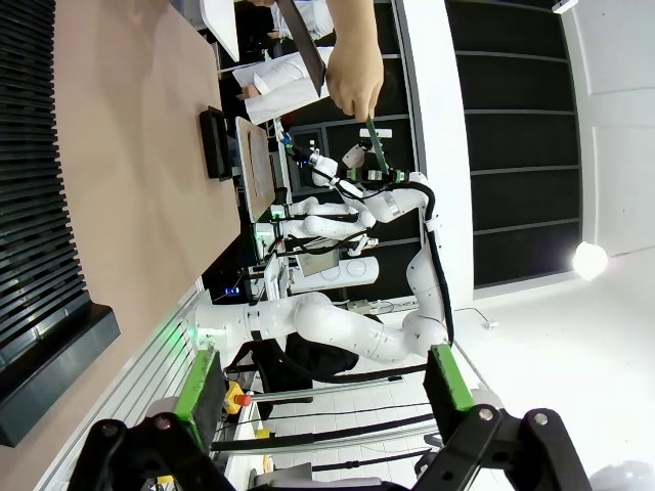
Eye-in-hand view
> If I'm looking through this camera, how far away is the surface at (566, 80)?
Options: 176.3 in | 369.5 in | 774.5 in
176.3 in
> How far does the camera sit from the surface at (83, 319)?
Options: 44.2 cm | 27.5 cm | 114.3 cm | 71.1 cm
27.5 cm
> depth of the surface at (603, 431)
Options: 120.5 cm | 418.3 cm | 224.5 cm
224.5 cm
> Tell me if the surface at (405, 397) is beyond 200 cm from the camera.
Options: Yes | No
Yes
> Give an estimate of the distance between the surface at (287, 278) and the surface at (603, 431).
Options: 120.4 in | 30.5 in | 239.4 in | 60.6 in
120.4 in
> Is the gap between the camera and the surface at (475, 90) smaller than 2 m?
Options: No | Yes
No
